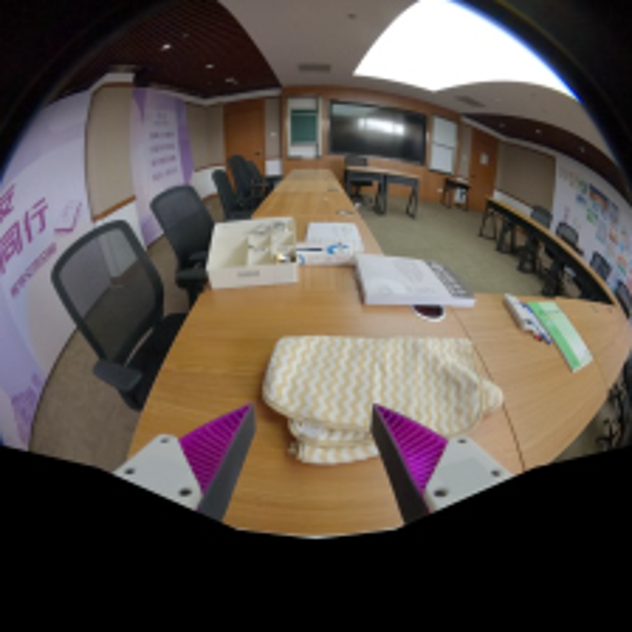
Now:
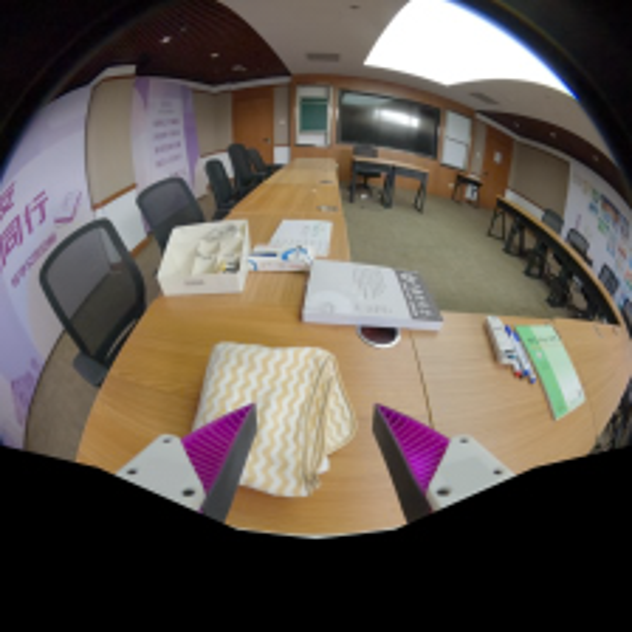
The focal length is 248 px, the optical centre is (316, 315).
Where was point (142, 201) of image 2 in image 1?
[156, 206]
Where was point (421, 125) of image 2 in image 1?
[408, 132]
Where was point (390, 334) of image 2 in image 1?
[436, 311]
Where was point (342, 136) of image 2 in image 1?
[333, 147]
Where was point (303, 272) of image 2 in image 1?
[347, 265]
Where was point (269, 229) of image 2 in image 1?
[300, 230]
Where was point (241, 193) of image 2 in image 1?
[244, 203]
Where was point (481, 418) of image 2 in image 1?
[520, 369]
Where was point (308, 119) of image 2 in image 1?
[299, 131]
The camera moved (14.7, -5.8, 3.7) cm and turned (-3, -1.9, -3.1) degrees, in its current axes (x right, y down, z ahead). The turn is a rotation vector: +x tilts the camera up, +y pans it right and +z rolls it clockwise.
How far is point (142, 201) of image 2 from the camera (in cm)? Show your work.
In image 1: (156, 206)
Lens distortion: too large to triangulate
Estimated depth: about 93.1 cm
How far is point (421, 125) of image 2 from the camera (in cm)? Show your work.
In image 1: (408, 132)
Lens distortion: too large to triangulate
Estimated depth: about 379.2 cm
